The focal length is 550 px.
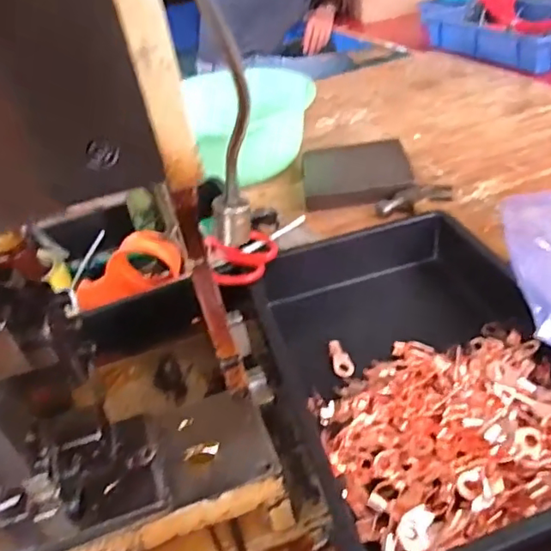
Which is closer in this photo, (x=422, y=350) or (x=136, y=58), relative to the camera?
(x=136, y=58)

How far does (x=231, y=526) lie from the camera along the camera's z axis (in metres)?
0.397

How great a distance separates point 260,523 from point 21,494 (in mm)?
163

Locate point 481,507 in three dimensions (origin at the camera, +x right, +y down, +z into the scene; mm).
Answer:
(142, 159, 363)

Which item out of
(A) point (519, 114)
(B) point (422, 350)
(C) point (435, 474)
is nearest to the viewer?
(C) point (435, 474)

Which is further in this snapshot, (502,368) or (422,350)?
(422,350)

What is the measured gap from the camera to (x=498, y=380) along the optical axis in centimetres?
44.6

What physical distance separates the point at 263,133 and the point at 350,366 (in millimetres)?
434

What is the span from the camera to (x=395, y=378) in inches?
18.69

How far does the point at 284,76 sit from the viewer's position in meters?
0.803

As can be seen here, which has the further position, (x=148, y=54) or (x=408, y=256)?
(x=408, y=256)

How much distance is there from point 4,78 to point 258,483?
0.266m

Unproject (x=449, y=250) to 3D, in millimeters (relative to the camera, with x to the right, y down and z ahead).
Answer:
(201, -29, 618)

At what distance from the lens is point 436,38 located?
142.6 centimetres

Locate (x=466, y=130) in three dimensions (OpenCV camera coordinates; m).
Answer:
(0.341, -0.257, 0.955)

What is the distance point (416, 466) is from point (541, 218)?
0.964 feet

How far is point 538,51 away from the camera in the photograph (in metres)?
1.137

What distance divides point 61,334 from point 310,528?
0.221 meters

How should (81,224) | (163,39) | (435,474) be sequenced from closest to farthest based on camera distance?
(163,39)
(435,474)
(81,224)

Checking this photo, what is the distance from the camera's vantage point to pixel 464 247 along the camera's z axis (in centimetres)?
58.8

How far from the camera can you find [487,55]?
1237mm

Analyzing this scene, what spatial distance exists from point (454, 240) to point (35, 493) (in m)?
0.466

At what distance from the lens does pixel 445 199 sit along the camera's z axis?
2.426ft
